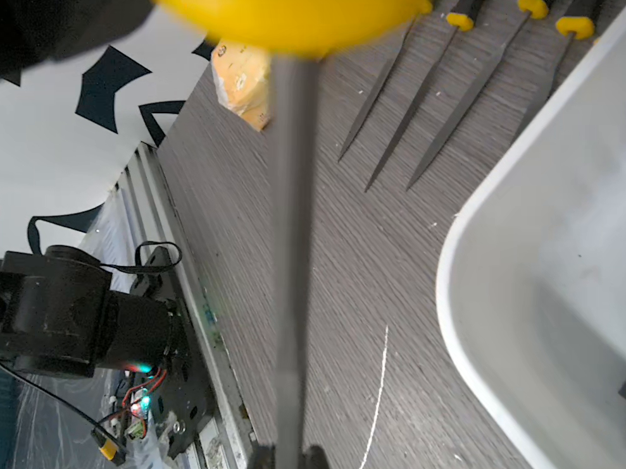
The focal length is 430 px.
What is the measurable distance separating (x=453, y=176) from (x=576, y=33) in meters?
0.090

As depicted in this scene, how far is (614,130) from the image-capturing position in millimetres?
173

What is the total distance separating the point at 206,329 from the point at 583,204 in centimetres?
29.9

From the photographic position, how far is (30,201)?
59.5 centimetres

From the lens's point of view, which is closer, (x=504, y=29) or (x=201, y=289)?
(x=504, y=29)

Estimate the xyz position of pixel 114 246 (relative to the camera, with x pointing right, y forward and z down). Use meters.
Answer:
(-0.268, 0.561, 0.015)

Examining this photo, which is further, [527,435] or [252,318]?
[252,318]

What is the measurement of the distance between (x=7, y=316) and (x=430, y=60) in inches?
13.20

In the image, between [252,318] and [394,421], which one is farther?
[252,318]

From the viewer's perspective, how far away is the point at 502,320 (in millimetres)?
185

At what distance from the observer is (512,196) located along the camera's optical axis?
17.0 cm

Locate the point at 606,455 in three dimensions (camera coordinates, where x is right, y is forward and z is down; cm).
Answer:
(10.7, 16.2, 7.5)

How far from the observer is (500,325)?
0.184 m

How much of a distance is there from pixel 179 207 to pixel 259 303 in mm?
200

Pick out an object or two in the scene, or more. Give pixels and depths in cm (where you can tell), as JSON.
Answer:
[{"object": "smooth white plastic storage box", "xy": [480, 315], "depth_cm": 17.6}, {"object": "wood-grain table", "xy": [368, 269], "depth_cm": 27.9}, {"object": "file", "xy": [294, 236]}]

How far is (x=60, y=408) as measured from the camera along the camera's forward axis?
534 mm

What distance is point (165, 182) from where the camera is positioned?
0.539 metres

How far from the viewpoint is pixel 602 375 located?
0.585 ft
